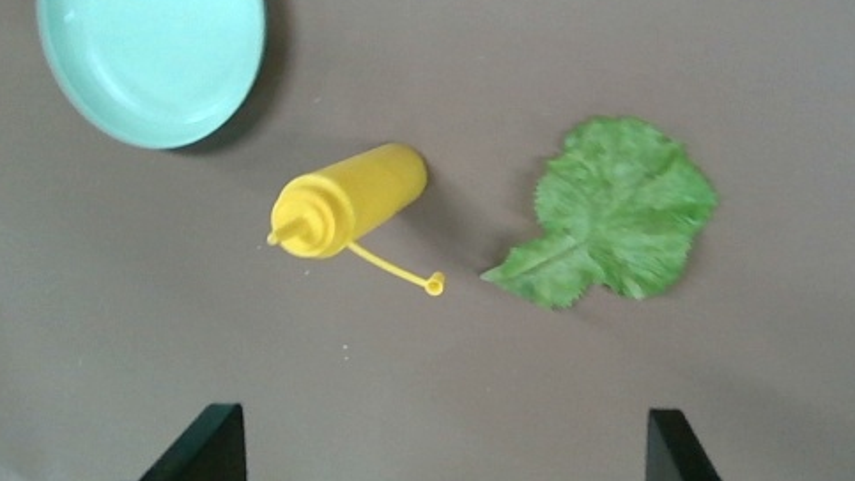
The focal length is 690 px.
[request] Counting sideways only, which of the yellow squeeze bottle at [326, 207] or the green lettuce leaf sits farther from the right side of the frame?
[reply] the yellow squeeze bottle
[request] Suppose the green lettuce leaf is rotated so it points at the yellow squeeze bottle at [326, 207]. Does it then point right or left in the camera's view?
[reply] left
